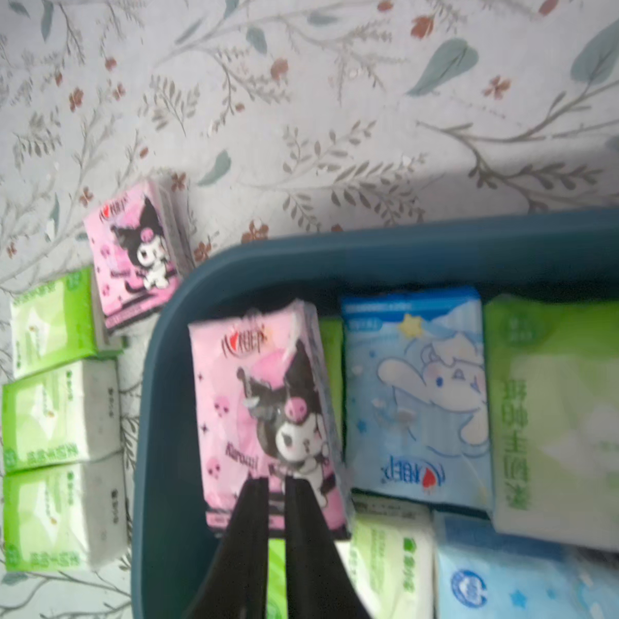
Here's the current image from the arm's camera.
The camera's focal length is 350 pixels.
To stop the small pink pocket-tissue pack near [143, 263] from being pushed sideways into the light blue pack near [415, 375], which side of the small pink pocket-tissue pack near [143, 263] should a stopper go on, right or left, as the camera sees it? right
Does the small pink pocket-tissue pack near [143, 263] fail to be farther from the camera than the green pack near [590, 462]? no
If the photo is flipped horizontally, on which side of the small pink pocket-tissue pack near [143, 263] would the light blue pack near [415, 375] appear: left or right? left
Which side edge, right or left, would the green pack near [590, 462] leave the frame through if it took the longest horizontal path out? left
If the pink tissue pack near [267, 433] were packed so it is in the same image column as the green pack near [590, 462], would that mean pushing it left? no
